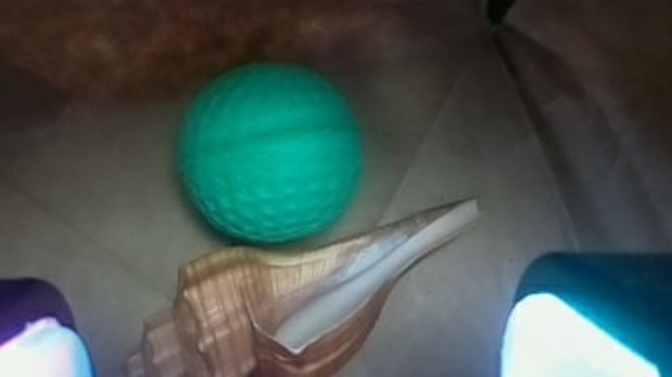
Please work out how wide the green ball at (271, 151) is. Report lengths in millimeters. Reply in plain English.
The estimated width of the green ball at (271, 151) is 40 millimeters.
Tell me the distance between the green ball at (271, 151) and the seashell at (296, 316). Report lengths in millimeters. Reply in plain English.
Measured point to point, the green ball at (271, 151) and the seashell at (296, 316) are 32 millimeters apart.
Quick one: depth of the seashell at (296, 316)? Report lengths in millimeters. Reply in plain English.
The distance between the lens and the seashell at (296, 316) is 105 millimeters.
